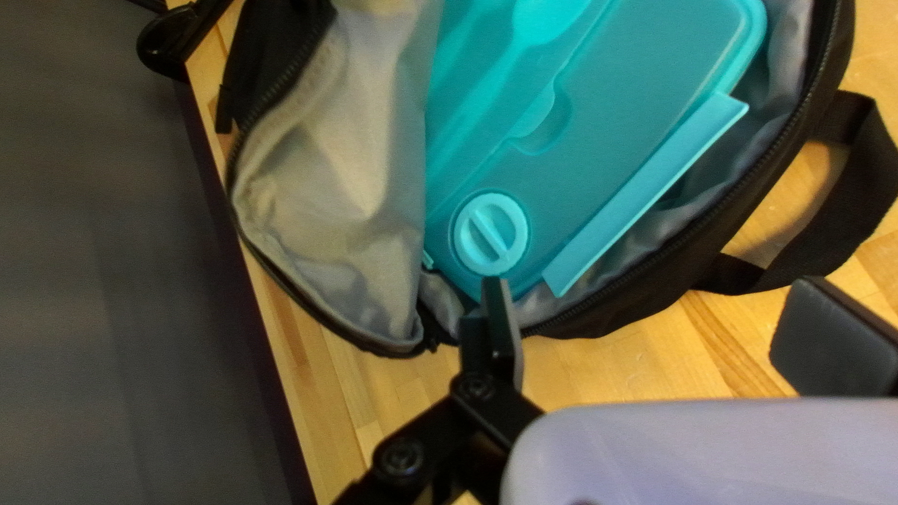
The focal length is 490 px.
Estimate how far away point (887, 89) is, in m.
0.245
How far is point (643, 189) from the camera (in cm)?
20.8
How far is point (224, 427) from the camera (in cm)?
54.8
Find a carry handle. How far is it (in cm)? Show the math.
Position in the image: (862, 195)
Endpoints: (759, 291), (883, 123)
Span in the image = √((883 − 759)² + (291 − 123)²) = 209 px
Physical span ≈ 9.9 cm
Depth = focal length × physical span ÷ span in the image = 490 × 9.9 ÷ 209 = 23.2 cm
